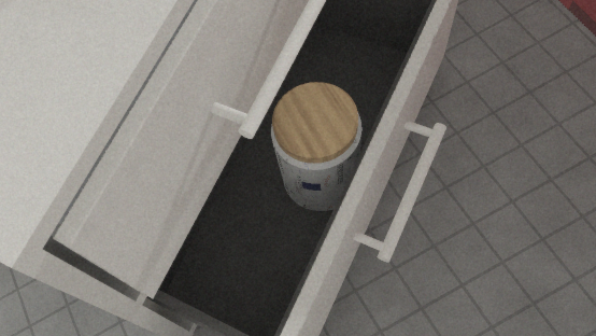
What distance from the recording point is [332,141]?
0.492 meters

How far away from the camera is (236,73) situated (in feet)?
1.365

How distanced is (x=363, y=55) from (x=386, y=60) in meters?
0.027

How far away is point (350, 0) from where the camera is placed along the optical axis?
636 mm

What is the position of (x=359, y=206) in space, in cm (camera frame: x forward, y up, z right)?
(47.5, -3.1, 4.9)

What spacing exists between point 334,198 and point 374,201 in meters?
0.039

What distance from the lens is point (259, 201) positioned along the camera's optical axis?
620 millimetres

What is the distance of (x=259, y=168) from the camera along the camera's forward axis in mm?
635

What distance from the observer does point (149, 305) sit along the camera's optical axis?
0.587 meters

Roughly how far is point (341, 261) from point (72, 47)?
285 millimetres

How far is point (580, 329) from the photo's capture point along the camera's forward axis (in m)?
0.566

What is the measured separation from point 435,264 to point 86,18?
41.6 cm

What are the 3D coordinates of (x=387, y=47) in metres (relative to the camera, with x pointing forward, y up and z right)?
(0.682, 0.137, 0.101)

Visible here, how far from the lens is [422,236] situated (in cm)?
61.1
